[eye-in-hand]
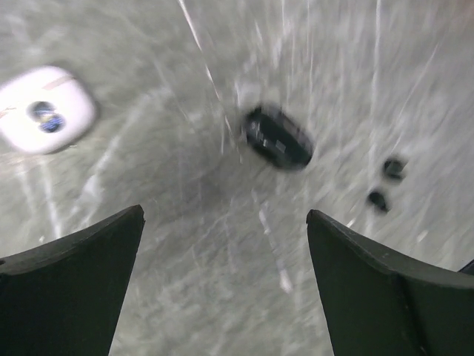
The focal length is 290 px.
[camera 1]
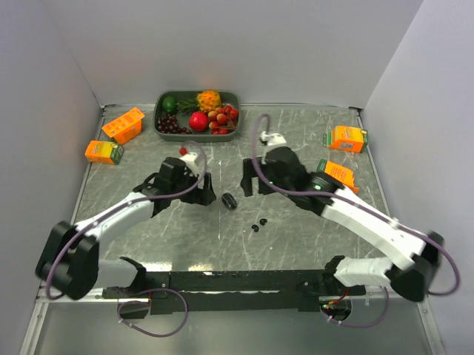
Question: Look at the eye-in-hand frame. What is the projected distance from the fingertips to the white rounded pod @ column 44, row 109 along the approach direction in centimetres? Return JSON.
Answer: {"result_cm": 5.8}

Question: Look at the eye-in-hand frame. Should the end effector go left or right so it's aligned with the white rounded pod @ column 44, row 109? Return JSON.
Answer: {"result": "left"}

